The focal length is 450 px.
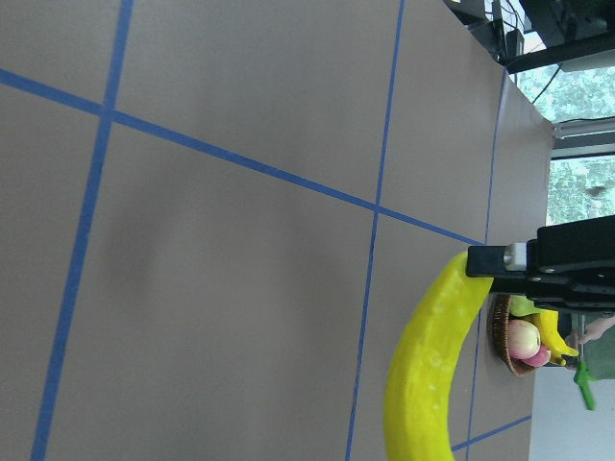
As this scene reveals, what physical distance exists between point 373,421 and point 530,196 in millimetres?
761

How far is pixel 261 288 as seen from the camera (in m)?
0.493

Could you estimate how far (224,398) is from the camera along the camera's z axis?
1.507ft

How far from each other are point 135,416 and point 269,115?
0.329 metres

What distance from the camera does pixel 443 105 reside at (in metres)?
0.787

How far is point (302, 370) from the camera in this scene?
0.543 metres

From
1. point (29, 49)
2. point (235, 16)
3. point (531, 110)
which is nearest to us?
point (29, 49)

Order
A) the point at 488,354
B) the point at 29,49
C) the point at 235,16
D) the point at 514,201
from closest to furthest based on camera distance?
1. the point at 29,49
2. the point at 235,16
3. the point at 488,354
4. the point at 514,201

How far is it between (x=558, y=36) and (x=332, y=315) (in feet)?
3.118

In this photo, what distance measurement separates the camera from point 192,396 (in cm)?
43.2

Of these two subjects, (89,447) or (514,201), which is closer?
(89,447)

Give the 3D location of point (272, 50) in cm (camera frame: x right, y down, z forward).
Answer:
(-3.9, -20.4, 49.9)

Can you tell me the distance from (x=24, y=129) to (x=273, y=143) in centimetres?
24.5

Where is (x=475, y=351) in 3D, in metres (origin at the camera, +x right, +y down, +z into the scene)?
(0.339, 0.242, 0.903)

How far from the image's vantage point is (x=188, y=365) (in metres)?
0.429

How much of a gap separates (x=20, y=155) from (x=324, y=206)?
0.335 meters

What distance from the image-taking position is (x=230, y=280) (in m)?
0.462

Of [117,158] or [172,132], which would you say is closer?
[117,158]

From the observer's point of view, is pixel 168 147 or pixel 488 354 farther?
pixel 488 354

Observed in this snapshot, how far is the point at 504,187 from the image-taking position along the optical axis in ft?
3.290

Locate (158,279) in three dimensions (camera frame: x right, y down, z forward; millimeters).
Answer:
(-135, 42, 404)

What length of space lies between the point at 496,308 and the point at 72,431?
85.6 cm

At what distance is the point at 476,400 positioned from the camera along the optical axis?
2.990ft
